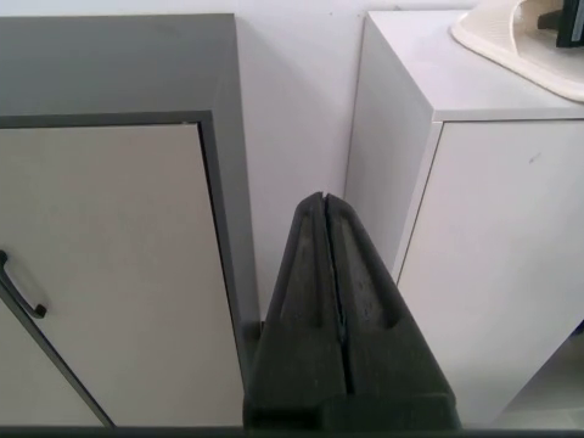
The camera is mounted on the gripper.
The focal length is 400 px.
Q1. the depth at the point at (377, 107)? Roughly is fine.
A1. about 482 millimetres

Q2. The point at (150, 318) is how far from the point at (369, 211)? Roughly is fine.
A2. about 315 millimetres

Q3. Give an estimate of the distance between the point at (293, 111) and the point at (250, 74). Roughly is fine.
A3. about 87 millimetres

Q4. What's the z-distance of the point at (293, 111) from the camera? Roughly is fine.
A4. about 623 millimetres

